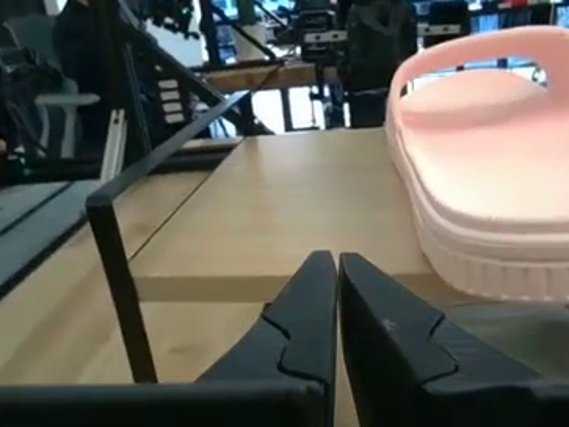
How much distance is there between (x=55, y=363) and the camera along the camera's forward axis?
1.315 feet

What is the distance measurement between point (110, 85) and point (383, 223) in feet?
2.116

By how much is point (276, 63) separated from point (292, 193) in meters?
1.613

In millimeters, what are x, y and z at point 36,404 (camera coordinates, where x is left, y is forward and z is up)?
(16, 35, -13)

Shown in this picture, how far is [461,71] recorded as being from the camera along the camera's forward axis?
25.7 cm

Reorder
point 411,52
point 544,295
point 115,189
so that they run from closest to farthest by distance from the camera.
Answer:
point 544,295
point 115,189
point 411,52

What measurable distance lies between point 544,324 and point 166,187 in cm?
56.7

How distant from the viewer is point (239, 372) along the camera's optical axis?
6.0 centimetres

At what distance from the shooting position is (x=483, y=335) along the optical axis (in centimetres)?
30.0

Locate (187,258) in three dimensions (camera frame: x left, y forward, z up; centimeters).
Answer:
(3.8, 20.4, -1.7)

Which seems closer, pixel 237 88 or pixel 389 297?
pixel 389 297

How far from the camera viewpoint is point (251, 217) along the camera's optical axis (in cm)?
23.4

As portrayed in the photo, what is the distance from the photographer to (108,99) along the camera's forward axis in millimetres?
761

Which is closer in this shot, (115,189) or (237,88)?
(115,189)

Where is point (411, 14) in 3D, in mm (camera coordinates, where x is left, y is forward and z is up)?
(-136, 533, 213)

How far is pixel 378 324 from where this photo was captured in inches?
2.99

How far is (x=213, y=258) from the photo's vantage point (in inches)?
7.93

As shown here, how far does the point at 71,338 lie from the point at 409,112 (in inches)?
12.97

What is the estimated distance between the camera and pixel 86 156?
0.892 meters

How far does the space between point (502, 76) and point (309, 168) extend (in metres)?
0.112

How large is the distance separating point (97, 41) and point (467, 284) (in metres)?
0.702

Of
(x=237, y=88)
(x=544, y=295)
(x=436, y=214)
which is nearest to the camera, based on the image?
(x=544, y=295)

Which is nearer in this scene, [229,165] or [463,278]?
[463,278]
